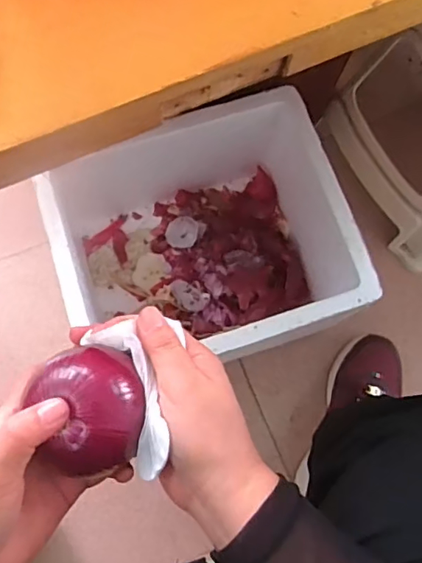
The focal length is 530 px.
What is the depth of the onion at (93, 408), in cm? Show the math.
Edge pixels: (81, 346), (81, 477)
Actual size: about 7.8 cm
Size in the image = 477 - 346 = 131 px
Distance from the camera = focal length * actual size / size in the image = 530 * 7.8 / 131 = 31.6 cm
